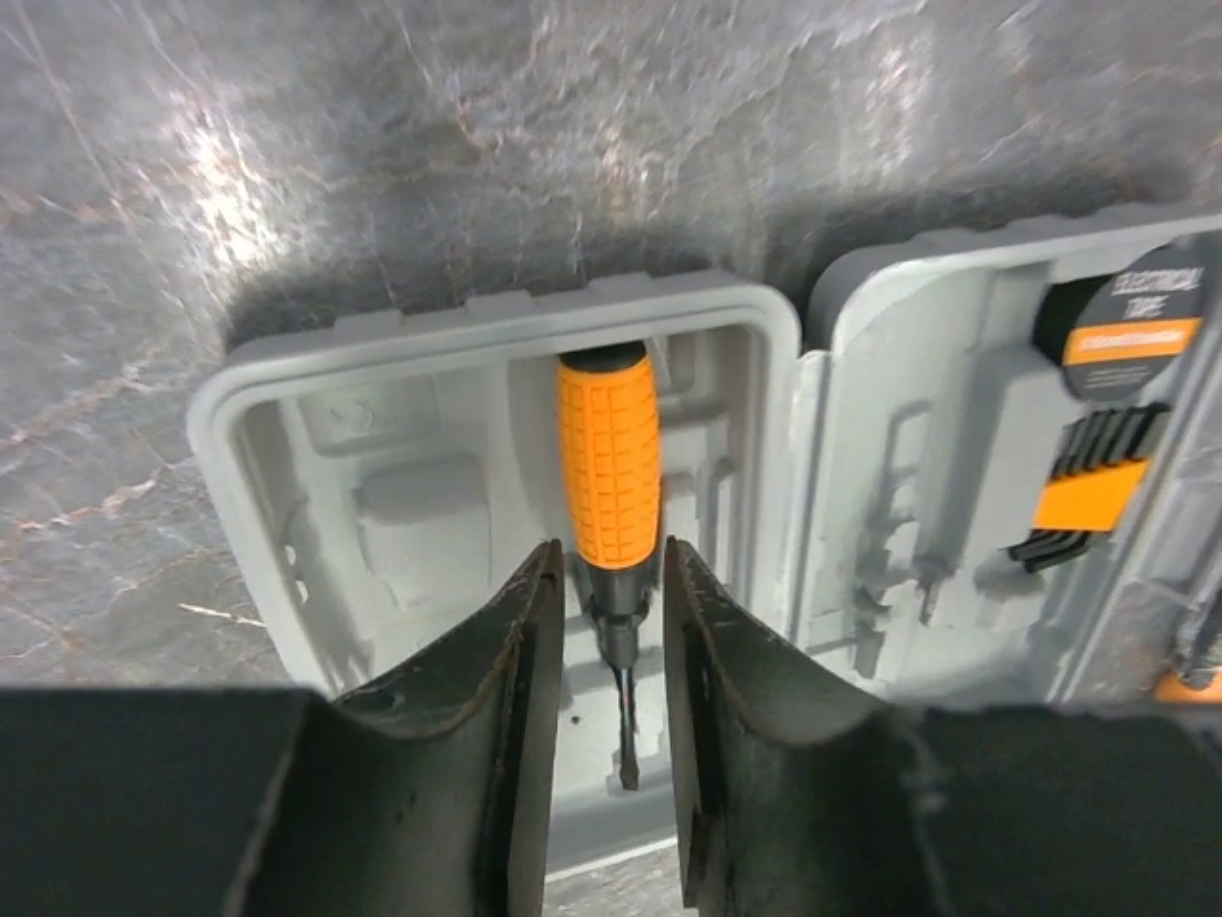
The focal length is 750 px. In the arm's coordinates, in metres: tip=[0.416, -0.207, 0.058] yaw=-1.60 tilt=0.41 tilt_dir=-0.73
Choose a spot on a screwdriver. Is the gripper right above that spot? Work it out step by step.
Screwdriver: at (604, 383)
Spot straight below the gripper: (586, 498)
Error right in the image ~ 0.004 m
Error up in the image ~ 0.028 m
Image right, in the arm's axes = (cos(yaw), sin(yaw)) = (cos(-1.60), sin(-1.60)) = (-0.029, -1.000)
Image up, in the arm's axes = (-sin(yaw), cos(yaw)) = (1.000, -0.029)
Move = error right * image right + error up * image up = 0.004 * (-0.029, -1.000) + 0.028 * (1.000, -0.029) = (0.028, -0.005) m
Target = tip + move = (0.416, -0.207) + (0.028, -0.005) = (0.444, -0.212) m
Length of the move = sqrt(0.028**2 + (-0.005)**2) = 0.028 m
Lined up (within 0.02 m)? 0.028 >= 0.02, so no
